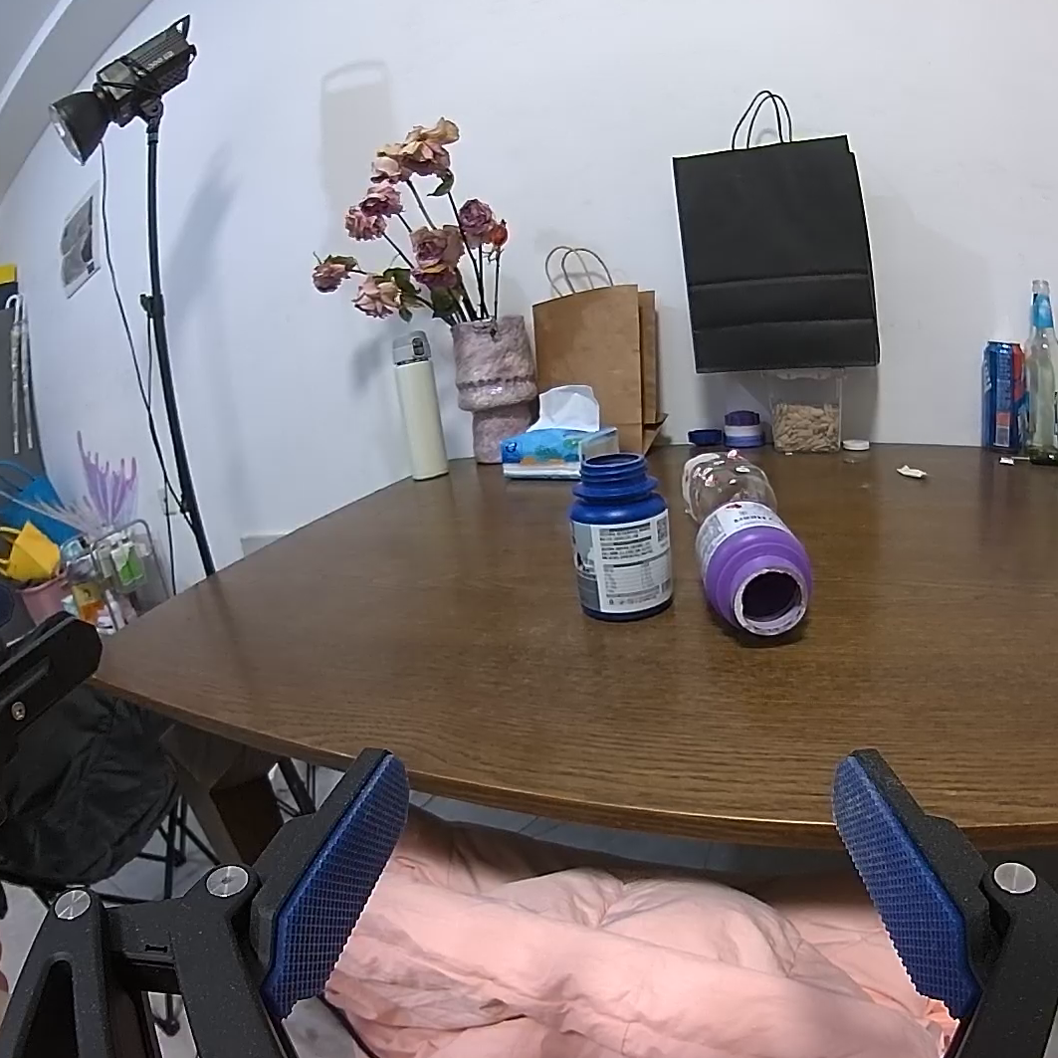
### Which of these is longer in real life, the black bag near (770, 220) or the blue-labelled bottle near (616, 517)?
the black bag

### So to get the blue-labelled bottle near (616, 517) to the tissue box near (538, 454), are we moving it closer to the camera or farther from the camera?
farther

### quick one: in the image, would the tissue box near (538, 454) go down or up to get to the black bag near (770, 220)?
up

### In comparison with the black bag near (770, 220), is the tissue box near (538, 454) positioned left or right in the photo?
left

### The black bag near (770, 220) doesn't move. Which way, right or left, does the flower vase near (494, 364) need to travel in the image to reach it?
right

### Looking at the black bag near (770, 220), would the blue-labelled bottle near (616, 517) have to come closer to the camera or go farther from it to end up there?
farther

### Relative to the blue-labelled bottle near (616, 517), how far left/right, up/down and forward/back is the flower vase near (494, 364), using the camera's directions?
19.6cm left / 30.2cm up / 53.6cm forward

